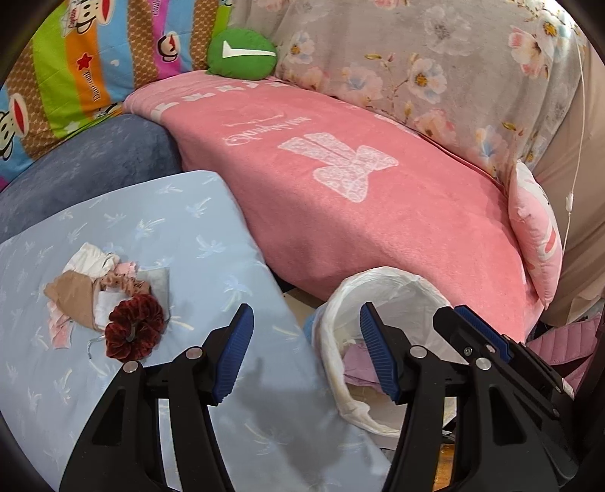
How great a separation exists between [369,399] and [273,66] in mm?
1328

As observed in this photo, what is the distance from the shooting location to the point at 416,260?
0.341 m

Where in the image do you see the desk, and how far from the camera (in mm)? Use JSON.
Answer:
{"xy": [212, 242], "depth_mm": 322}

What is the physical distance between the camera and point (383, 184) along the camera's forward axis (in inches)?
17.85

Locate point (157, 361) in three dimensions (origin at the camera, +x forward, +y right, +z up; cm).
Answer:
(19.8, -16.8, -12.8)

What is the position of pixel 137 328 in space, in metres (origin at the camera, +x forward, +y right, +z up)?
(0.192, -0.186, -0.088)

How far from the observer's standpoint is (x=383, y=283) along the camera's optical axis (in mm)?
346

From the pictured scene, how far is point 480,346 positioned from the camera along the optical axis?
9.5cm

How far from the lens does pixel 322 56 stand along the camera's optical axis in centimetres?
74.8

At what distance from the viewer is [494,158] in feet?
2.062

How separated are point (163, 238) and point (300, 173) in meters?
0.255

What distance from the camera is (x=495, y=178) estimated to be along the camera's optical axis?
668 millimetres

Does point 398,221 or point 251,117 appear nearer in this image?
point 398,221

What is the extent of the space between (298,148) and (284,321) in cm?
35.4

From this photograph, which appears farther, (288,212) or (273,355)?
(288,212)

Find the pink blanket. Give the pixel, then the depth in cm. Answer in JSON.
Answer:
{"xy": [378, 212], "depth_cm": 38.7}

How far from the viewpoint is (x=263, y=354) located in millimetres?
240

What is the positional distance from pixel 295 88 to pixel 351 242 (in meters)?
0.834

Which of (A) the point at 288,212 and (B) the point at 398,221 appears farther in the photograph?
(A) the point at 288,212
